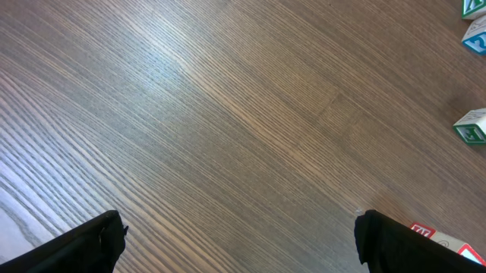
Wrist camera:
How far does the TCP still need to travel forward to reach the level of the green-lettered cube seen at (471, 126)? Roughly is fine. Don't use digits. One hundred eighty millimetres
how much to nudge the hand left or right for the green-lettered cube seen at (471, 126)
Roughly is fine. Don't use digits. Right two hundred fifty-four millimetres
